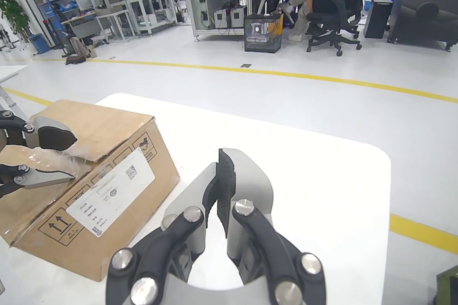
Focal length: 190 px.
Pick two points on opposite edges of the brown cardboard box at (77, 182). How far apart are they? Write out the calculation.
Actual span ≈ 23.7 cm
Edges: (25, 250), (133, 113)
Span in pixels = √((133 - 25)² + (250 - 113)²) = 174 px
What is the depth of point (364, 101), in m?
1.573
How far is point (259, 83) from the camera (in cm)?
202.4
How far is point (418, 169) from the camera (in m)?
1.049
